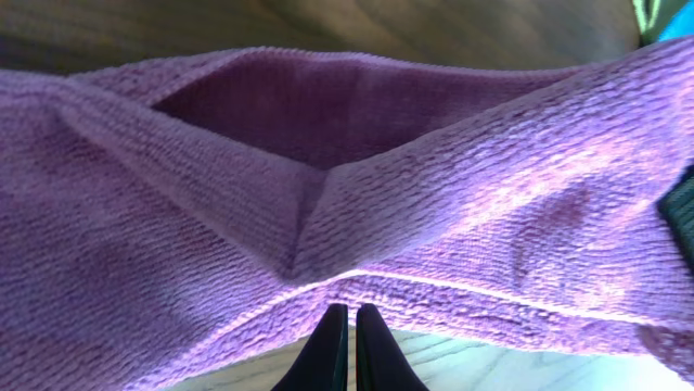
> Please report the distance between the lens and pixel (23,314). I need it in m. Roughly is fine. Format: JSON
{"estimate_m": 0.10}
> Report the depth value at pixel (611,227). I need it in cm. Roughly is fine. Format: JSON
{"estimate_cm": 11}
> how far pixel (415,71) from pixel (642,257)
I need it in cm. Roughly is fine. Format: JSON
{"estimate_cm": 10}
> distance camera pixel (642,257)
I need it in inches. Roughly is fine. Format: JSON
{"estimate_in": 4}
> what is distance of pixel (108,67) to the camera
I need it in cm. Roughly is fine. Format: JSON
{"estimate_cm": 10}
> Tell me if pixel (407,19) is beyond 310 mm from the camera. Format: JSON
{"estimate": false}
